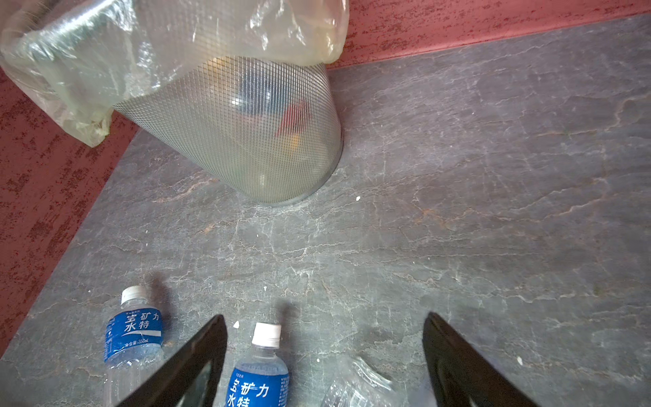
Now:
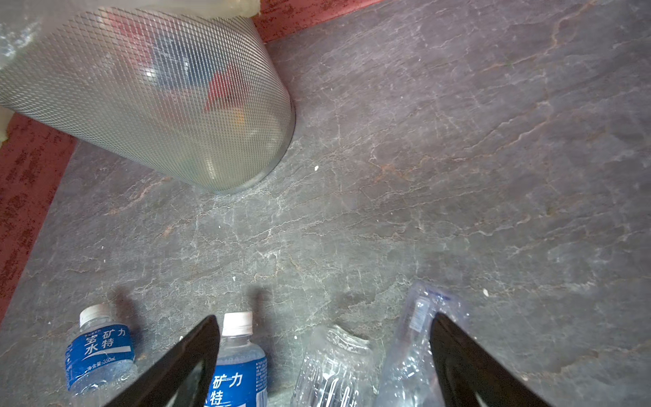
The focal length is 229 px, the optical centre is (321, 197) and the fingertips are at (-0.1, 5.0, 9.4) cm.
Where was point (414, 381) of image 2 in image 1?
out of view
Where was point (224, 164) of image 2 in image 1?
[274, 181]
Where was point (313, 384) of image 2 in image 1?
out of view
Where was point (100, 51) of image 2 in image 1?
[207, 83]
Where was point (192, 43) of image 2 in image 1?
[277, 81]
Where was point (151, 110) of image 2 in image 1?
[231, 131]
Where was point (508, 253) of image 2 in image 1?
[547, 325]
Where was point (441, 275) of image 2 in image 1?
[474, 332]
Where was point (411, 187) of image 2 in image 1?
[451, 237]
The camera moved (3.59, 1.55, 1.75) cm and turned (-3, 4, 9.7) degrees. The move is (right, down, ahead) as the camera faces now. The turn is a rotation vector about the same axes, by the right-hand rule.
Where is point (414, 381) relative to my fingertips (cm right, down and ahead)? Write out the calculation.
In image 1: out of view, so can't triangulate
Depth by eye: about 21.6 cm
Right of the camera: about 8.8 cm
Down from the camera: about 16.3 cm
From the fingertips = (right, down, depth) - fingertips = (8.8, 16.3, 21.6) - (-0.1, 5.0, 9.4) = (8.9, 11.3, 12.2) cm
Would closing now pinch that exact spot? no
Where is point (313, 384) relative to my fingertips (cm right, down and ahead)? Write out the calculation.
In image 1: out of view, so can't triangulate
Depth by eye: about 23.4 cm
Right of the camera: about -0.9 cm
Down from the camera: about 17.9 cm
From the fingertips = (right, down, depth) - fingertips = (-0.9, 17.9, 23.4) - (-0.1, 5.0, 9.4) = (-0.8, 12.9, 14.0) cm
Would closing now pinch that exact spot? no
